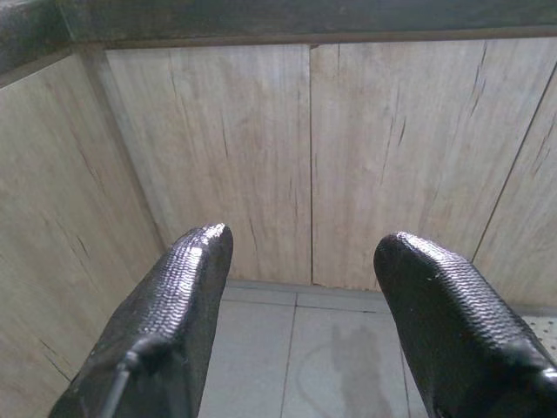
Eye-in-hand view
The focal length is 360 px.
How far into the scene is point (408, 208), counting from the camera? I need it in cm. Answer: 69.0 cm
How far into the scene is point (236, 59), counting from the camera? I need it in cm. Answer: 56.0 cm
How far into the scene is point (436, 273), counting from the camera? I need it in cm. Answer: 7.3 cm
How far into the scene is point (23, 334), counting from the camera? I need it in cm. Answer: 49.8 cm
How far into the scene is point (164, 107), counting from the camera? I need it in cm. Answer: 62.4 cm
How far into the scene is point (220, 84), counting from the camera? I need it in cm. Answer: 58.8 cm
